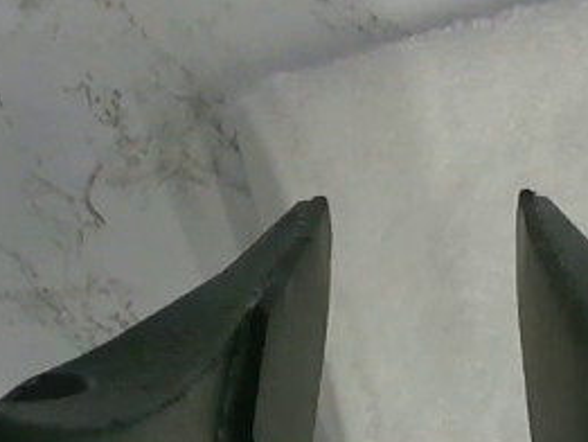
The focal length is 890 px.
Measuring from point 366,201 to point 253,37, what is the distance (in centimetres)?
5.1

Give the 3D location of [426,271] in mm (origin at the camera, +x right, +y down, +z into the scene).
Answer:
(36, 13, 236)

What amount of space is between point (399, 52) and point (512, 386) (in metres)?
0.10

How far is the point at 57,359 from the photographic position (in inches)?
8.46

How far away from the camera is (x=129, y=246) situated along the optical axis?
8.58 inches

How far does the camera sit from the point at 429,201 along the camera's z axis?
0.23m

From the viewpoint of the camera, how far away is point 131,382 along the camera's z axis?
81 mm

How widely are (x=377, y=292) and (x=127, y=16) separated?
0.09 meters

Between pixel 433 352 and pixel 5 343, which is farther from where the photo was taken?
pixel 433 352

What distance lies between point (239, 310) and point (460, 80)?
0.15 meters

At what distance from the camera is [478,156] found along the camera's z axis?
0.24m

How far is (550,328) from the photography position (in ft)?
0.36

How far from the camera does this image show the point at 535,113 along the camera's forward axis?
238 mm

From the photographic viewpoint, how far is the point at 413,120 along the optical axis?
0.23 meters

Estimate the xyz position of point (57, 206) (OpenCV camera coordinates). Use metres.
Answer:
(-0.053, -0.004, 0.214)

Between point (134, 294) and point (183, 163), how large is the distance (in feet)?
0.11

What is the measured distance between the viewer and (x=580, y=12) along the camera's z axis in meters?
0.24

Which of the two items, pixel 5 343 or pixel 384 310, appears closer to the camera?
pixel 5 343

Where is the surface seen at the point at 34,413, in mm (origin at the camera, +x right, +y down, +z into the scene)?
(-18, 14, 69)
